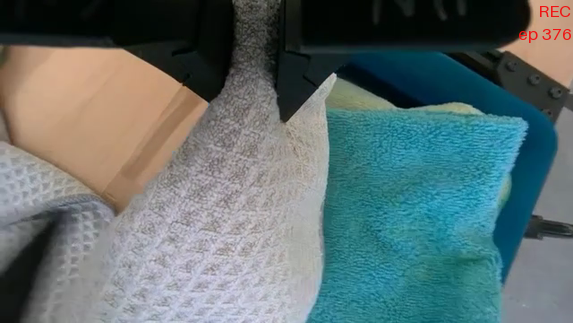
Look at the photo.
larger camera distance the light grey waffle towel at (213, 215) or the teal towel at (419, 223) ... teal towel
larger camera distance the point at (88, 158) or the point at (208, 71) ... point at (88, 158)
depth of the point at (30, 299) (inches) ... 7
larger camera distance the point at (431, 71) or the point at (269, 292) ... point at (431, 71)
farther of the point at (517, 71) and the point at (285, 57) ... point at (517, 71)
